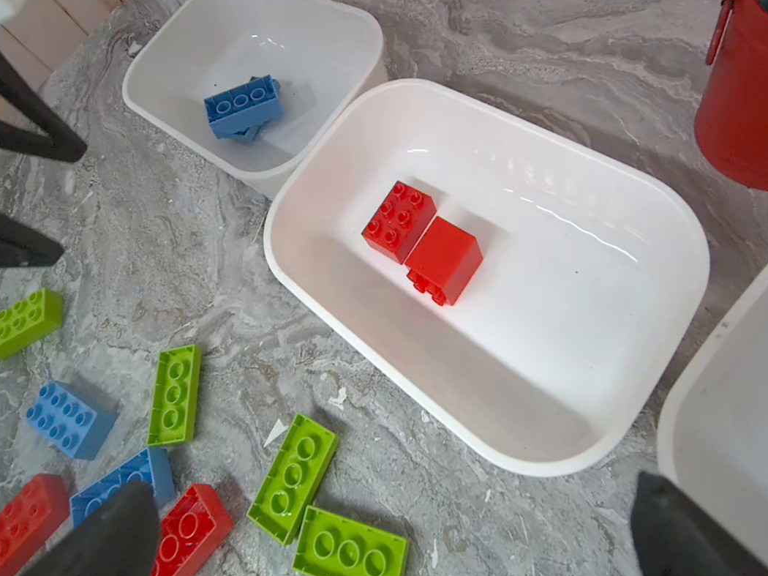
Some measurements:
Input: If the green brick located at column 310, row 445 were moved to the other side of the lime green lego located at column 178, row 366, which way would it travel in the picture, left or right?
(A) right
(B) left
Output: B
Input: If the gripper moved a little to the right in this view, would it get closer to the lime green lego located at column 178, row 366?
(A) no
(B) yes
Output: A
